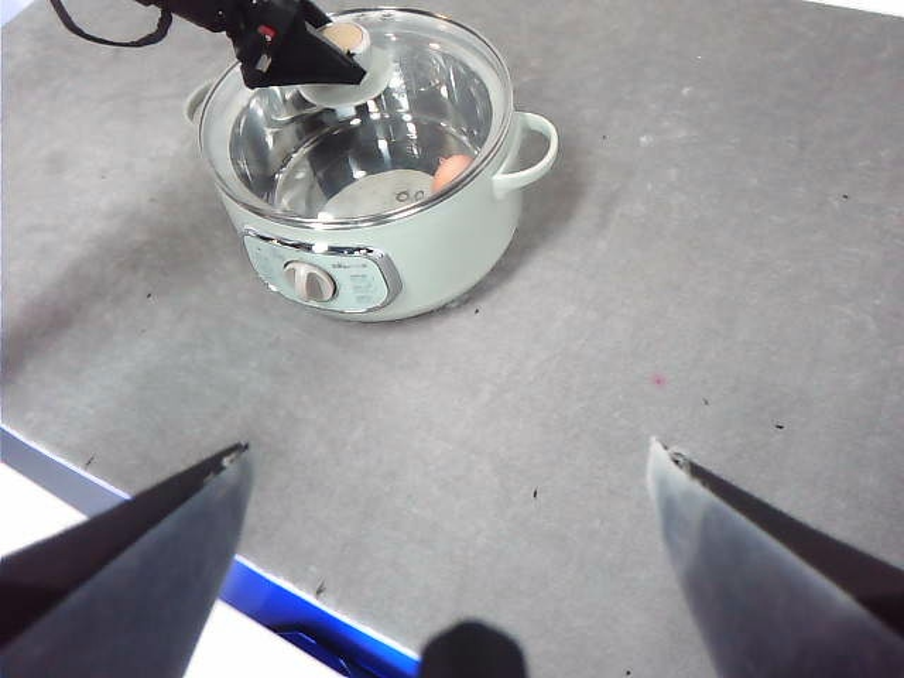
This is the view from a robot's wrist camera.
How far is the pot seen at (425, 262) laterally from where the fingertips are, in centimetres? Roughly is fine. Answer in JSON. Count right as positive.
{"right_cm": -3}
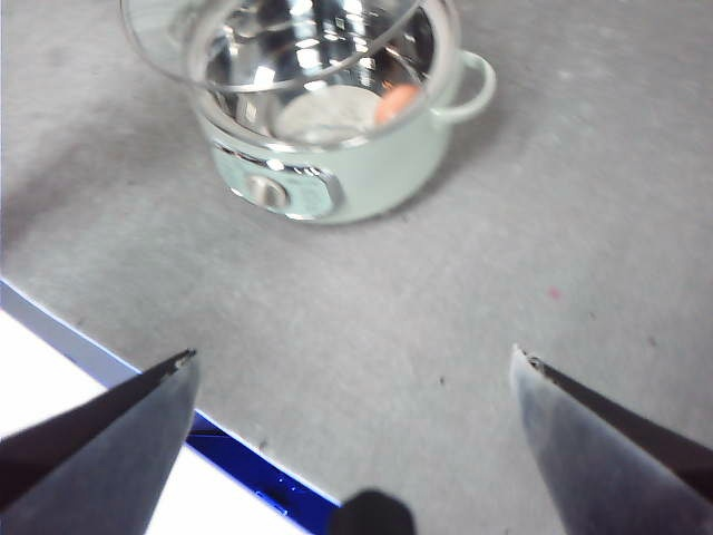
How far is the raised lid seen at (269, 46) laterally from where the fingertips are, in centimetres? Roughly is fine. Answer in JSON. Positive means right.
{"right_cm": -9}
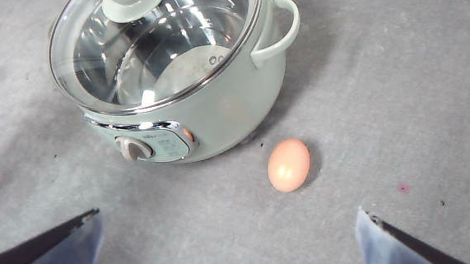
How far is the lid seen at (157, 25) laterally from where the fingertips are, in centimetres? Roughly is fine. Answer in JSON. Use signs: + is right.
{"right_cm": -10}
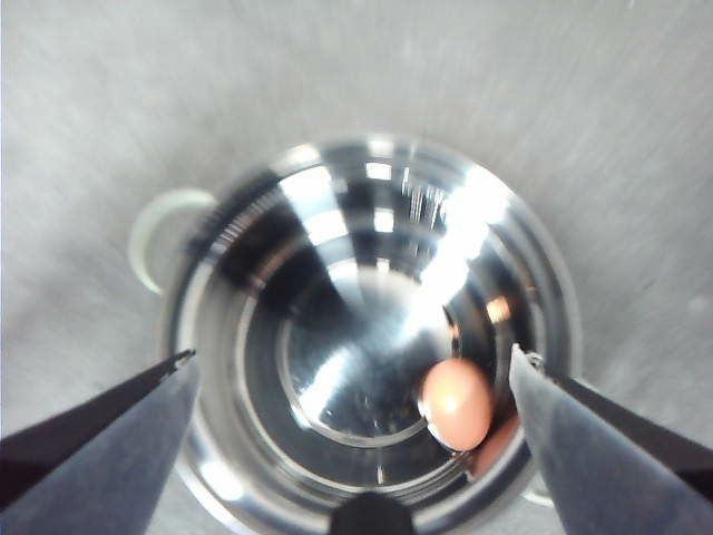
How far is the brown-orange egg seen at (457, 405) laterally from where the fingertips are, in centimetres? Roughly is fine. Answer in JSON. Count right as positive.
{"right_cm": 6}
